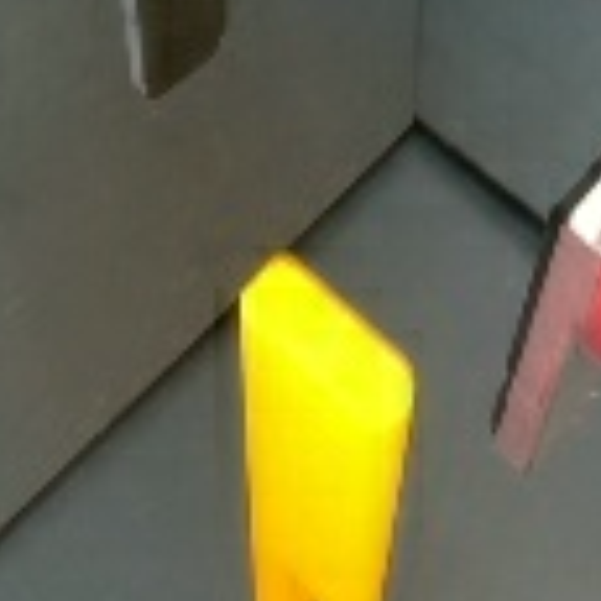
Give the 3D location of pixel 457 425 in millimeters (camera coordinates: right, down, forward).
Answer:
(65, 39, 340)

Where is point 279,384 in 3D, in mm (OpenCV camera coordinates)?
(-5, 14, 177)

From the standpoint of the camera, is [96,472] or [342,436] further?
[96,472]

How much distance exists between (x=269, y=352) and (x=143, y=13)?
6.3cm

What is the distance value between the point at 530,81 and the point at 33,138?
22.6 cm

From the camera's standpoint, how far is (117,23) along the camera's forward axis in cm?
33.1

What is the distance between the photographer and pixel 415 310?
370mm

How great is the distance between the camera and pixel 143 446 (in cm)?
33.2

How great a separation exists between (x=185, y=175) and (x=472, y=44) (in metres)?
0.155

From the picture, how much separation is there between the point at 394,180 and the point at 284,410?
243 mm

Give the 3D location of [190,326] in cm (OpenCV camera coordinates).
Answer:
(-4.7, 0.9, 34.8)

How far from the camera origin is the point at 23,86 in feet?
1.017

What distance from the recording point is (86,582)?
302 millimetres

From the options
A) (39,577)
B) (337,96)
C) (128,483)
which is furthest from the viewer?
(337,96)

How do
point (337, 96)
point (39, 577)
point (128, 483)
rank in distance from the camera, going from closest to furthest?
point (39, 577) → point (128, 483) → point (337, 96)

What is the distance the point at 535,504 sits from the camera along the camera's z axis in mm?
323

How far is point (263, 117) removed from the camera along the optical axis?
0.369m

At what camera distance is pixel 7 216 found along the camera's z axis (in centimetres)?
30.6

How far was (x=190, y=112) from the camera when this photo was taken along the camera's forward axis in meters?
0.349

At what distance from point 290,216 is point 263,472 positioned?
7.18 inches

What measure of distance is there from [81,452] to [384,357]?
198mm

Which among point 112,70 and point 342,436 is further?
point 112,70

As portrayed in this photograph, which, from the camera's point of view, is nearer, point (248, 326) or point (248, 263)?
point (248, 326)
